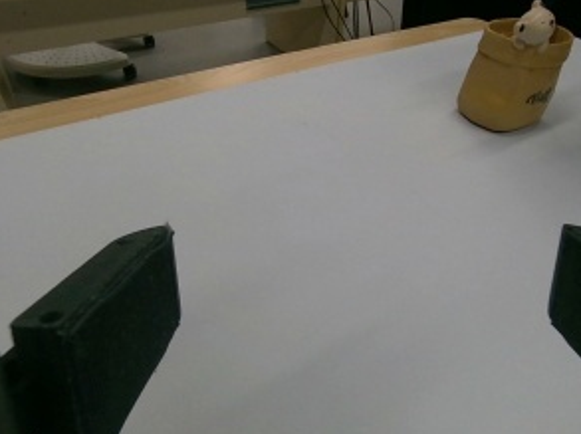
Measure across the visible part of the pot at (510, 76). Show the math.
True size: about 7.3 cm
Edges: (474, 58), (553, 90)
Apparent size = sqrt((553 - 474)^2 + (90 - 58)^2) = 85 px
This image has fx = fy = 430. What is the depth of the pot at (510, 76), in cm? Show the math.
Distance = focal length * true size / apparent size = 430 * 7.3 / 85 = 36.9 cm
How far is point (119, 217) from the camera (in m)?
0.283
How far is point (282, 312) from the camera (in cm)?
23.2
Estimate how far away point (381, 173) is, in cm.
33.0
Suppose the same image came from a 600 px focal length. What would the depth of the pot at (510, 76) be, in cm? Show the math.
Distance = focal length * true size / apparent size = 600 * 7.3 / 85 = 51.5 cm
